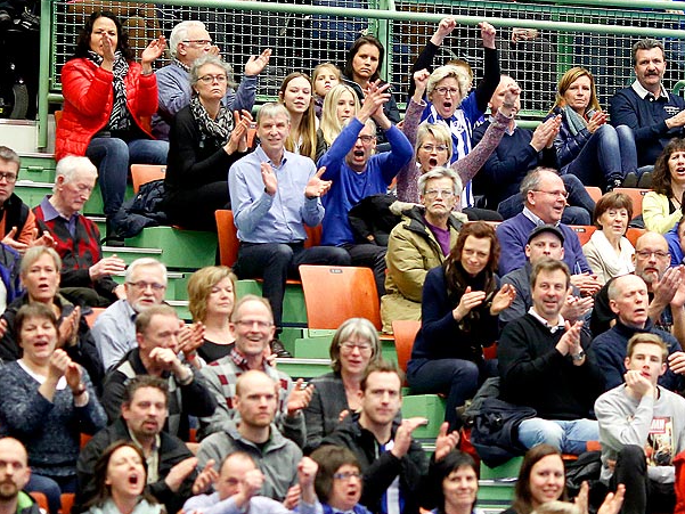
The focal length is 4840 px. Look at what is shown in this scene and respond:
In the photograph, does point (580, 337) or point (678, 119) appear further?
point (678, 119)

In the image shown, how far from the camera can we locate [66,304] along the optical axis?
19531 mm

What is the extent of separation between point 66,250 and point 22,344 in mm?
2881

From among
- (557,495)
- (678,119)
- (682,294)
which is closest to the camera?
(557,495)

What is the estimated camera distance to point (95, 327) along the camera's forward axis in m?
19.8

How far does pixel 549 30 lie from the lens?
26.9 m

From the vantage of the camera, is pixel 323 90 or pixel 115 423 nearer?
pixel 115 423

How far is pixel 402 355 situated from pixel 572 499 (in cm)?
256

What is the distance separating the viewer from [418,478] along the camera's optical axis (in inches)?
724

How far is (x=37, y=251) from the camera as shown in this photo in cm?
1928

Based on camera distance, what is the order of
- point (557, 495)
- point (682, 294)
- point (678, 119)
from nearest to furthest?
1. point (557, 495)
2. point (682, 294)
3. point (678, 119)

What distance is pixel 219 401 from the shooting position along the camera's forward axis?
1894 centimetres

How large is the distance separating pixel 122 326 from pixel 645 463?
224cm

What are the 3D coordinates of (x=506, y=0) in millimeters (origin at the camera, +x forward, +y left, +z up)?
(27524, -935, 1461)

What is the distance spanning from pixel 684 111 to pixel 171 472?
29.4ft

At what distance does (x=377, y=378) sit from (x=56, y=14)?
630 centimetres

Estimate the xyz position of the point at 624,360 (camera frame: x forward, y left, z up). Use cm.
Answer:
(2051, -120, -44)

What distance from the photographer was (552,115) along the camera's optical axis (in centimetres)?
2432

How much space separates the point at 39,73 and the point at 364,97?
1.70 metres

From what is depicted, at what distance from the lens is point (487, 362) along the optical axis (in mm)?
20932

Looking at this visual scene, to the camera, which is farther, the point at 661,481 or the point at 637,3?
the point at 637,3

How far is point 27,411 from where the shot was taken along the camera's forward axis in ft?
58.9

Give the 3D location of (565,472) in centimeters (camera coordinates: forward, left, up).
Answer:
(1921, -89, -86)
